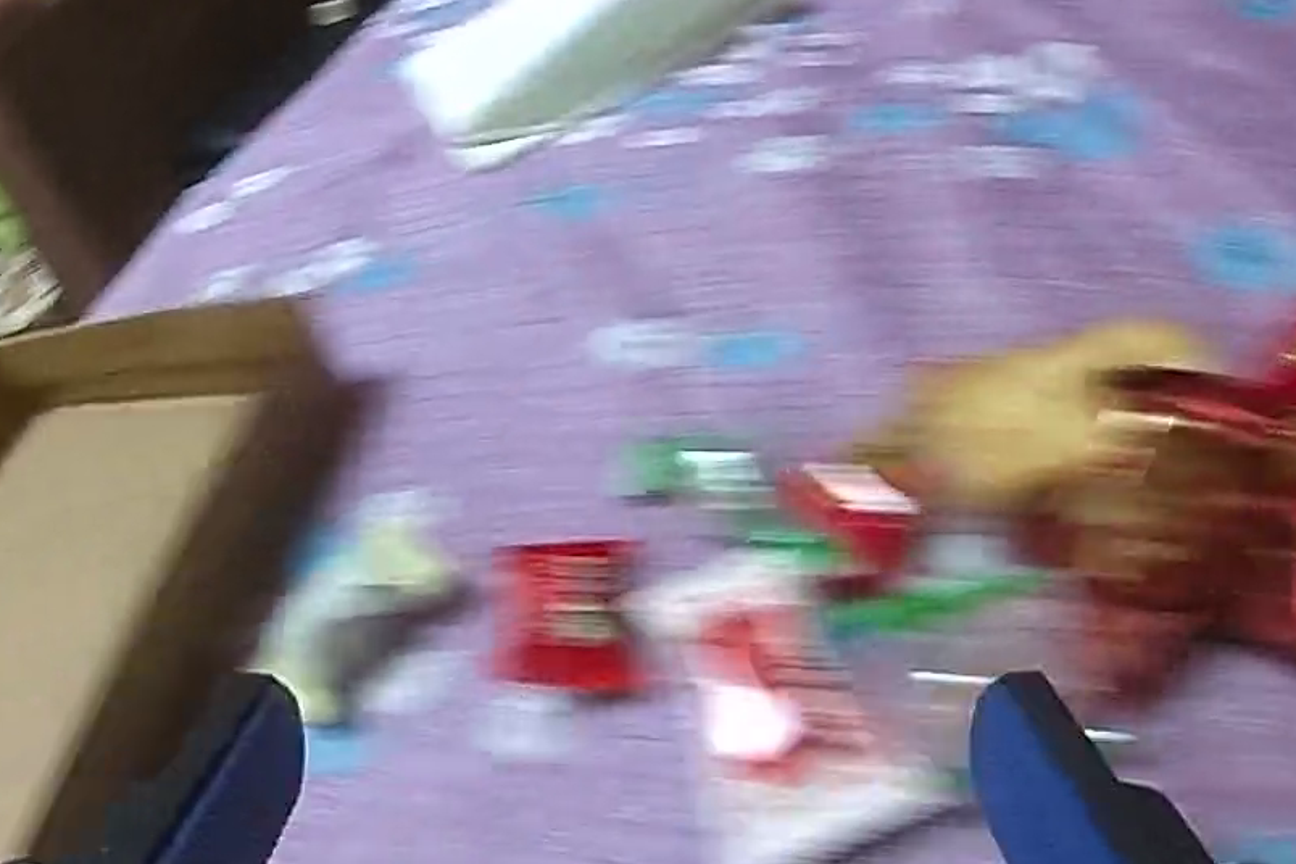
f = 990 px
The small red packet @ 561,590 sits 22 cm from the camera.
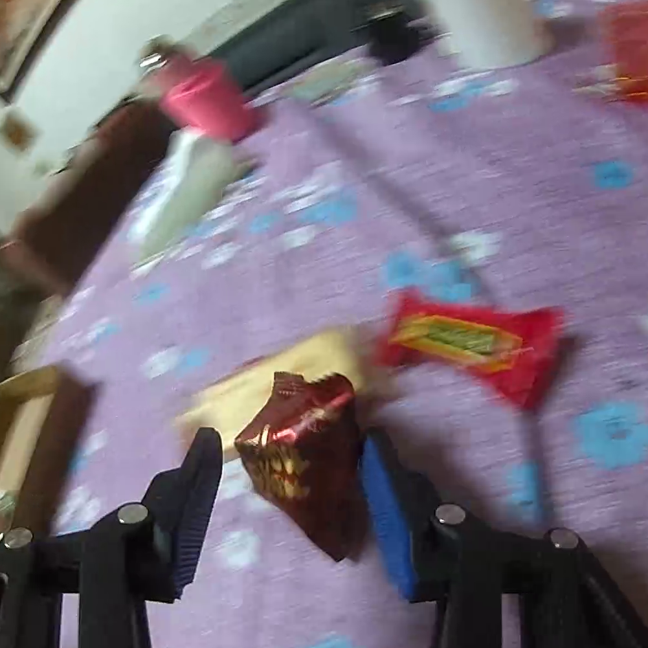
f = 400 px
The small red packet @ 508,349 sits 11 cm from the camera.
